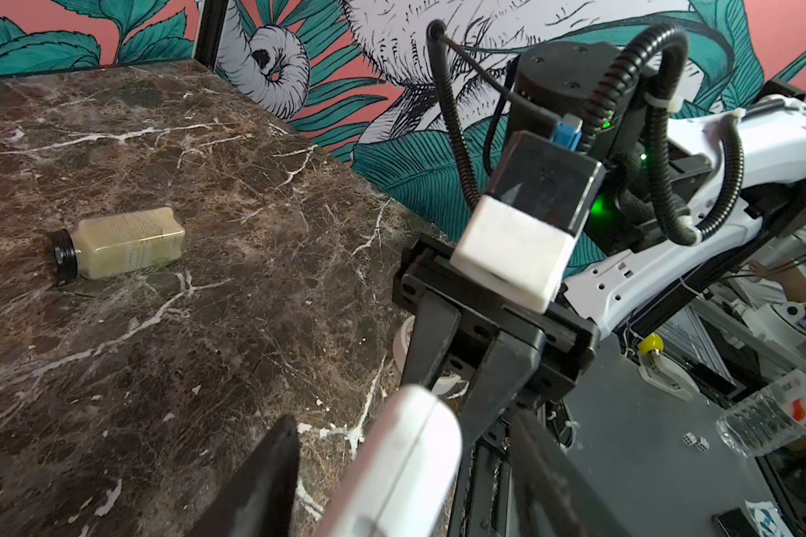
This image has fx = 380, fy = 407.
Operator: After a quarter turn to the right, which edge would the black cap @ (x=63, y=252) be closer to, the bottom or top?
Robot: Top.
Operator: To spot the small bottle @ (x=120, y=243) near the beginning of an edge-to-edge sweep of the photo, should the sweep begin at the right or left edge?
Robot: Left.
